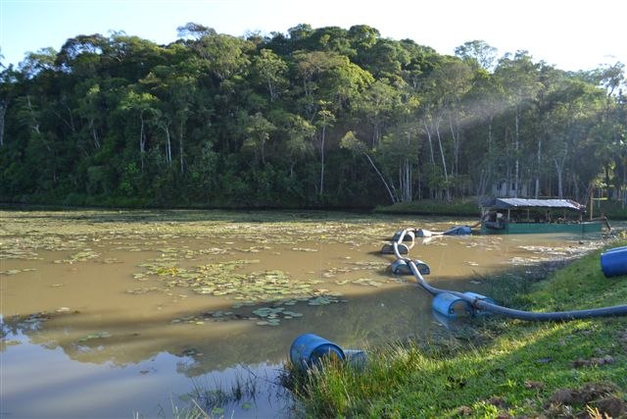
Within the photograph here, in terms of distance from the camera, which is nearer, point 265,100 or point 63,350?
point 63,350

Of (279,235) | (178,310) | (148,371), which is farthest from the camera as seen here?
(279,235)

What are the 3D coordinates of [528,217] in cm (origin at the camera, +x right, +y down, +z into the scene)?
(1107, 40, 2402)

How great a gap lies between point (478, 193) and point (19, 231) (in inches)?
1255

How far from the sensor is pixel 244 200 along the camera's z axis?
137ft

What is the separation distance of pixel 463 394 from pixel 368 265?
9173 mm

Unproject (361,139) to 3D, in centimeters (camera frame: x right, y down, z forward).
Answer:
(437, -640, 4291)

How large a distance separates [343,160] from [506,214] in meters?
20.3

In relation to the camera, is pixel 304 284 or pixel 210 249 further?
pixel 210 249

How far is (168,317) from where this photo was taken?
7801 mm

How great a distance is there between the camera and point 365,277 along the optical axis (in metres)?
11.4

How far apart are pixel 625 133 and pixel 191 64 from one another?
3710cm

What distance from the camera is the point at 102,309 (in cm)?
834

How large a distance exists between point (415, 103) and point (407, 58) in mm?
15196

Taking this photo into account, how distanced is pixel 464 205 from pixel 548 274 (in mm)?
23808

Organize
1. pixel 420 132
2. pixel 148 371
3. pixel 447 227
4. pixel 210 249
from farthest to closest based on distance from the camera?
pixel 420 132
pixel 447 227
pixel 210 249
pixel 148 371

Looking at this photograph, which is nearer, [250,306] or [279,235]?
[250,306]

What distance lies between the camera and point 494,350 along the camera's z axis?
5.21 metres

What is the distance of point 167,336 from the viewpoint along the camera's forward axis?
6902 mm

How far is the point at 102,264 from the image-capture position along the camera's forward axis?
1255 cm

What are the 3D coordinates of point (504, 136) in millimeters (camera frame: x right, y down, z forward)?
(14560, -5540, 35656)

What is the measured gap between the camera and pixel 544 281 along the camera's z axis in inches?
400

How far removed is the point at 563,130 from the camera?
3291 cm
